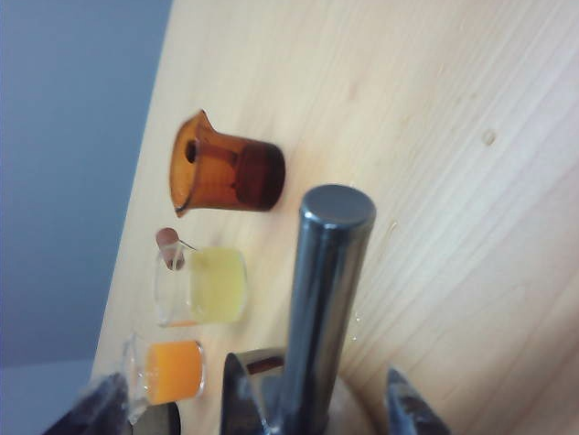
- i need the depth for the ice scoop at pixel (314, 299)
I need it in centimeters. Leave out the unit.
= 10.8
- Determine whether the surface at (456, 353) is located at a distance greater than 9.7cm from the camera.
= yes
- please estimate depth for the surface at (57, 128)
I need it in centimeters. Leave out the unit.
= 164.0
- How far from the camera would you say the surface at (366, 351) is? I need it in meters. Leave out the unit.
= 0.196
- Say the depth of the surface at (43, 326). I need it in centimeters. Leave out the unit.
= 221.7
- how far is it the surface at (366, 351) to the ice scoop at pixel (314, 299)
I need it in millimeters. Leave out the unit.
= 102
